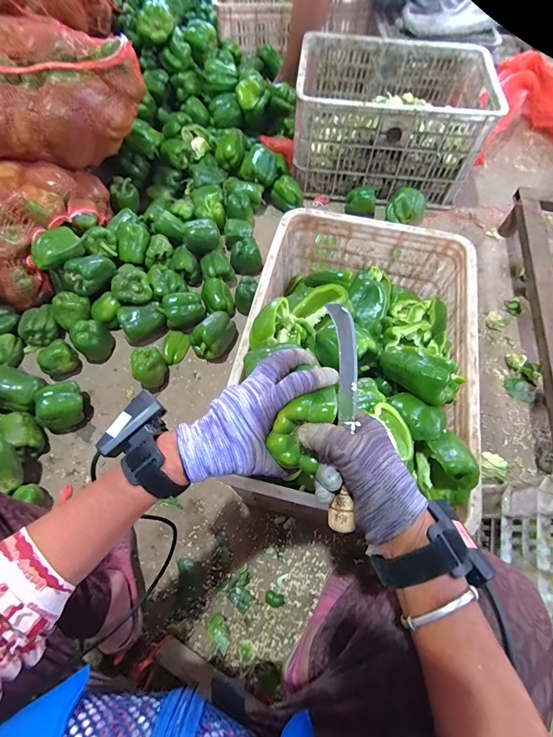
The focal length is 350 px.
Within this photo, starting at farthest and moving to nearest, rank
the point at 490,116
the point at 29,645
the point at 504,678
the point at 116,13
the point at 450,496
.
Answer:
the point at 116,13 > the point at 490,116 > the point at 450,496 > the point at 29,645 > the point at 504,678

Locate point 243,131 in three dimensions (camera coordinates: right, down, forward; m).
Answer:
(-0.108, -0.778, 1.151)

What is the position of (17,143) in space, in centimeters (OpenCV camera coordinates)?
(-57.9, -50.5, 78.7)

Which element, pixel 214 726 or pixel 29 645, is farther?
pixel 29 645

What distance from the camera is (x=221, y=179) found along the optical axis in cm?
108.5

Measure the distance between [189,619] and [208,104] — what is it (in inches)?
55.30

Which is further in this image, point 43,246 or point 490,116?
point 490,116

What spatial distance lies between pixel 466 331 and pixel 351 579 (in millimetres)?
461

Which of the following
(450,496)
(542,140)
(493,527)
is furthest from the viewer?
(542,140)

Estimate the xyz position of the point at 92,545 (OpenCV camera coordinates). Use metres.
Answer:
(-0.153, 0.148, 0.293)

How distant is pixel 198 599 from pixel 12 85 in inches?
44.28

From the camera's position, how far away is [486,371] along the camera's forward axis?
2.807ft

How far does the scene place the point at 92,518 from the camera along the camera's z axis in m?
0.293

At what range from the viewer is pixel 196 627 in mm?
622

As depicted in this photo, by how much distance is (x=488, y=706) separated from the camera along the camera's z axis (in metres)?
0.222

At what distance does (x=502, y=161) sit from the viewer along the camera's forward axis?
126.5 centimetres

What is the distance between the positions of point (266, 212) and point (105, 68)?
0.511 meters

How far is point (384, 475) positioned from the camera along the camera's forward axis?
273mm

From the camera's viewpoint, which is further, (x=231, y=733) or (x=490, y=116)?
(x=490, y=116)

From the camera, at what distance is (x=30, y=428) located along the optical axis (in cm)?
73.6

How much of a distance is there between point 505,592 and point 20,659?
389mm

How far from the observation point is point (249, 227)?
0.999m

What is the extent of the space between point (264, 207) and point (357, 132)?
327 millimetres
